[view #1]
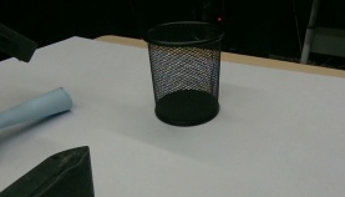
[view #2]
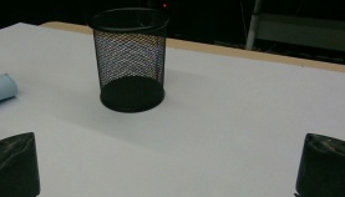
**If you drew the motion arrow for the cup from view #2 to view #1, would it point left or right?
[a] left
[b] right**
[b]

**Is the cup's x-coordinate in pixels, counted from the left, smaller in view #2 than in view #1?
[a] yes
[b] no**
[a]

